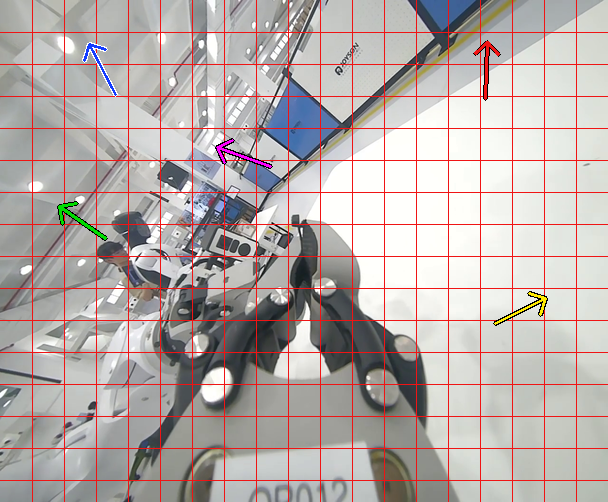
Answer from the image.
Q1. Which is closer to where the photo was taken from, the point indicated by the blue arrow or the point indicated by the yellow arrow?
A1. The point indicated by the yellow arrow

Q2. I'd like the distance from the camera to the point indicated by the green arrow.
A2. About 14.0 ft

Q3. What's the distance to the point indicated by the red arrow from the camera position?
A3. About 4.4 ft

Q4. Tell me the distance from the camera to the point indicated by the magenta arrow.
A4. About 18.8 ft

